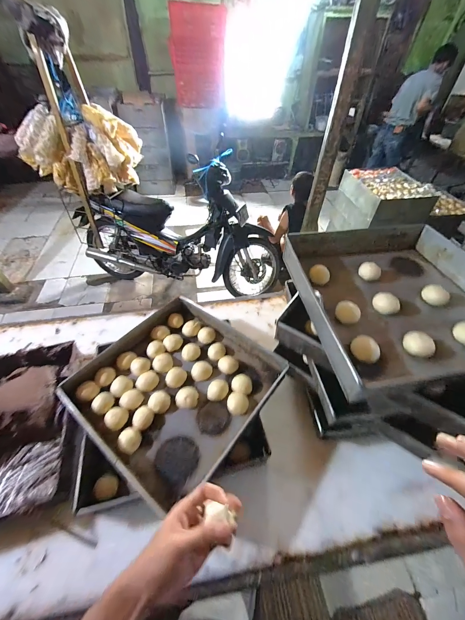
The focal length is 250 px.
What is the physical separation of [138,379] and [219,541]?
0.41m

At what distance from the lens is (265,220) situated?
7.561 ft

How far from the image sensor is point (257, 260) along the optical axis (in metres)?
2.08

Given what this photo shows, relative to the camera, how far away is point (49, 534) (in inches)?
20.16

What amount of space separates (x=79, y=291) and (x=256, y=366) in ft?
7.21

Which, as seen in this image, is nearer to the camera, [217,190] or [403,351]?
[403,351]

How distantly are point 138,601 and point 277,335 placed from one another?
466 mm

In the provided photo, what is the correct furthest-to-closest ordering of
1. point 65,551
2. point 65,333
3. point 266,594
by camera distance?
point 266,594 → point 65,333 → point 65,551

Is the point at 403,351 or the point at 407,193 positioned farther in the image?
the point at 407,193

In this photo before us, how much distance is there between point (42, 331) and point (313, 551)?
97.5 centimetres

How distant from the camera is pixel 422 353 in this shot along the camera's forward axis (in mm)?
487

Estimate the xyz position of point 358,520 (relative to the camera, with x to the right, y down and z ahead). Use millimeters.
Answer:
(267, 446, 535)

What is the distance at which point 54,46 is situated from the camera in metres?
1.42

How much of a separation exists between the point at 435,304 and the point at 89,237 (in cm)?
246.7

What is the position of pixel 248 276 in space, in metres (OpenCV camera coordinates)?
(0.134, -0.278, 2.106)

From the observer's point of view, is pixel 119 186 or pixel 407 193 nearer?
pixel 119 186

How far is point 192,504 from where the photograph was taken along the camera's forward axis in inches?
14.48

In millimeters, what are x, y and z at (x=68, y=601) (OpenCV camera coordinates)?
(-292, 520, 449)

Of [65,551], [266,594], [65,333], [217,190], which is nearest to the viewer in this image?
[65,551]

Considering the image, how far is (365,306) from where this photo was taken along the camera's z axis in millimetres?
595

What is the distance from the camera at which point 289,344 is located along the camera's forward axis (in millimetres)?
574

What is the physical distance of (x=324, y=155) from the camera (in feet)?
5.20

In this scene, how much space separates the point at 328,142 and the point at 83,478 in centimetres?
190.3
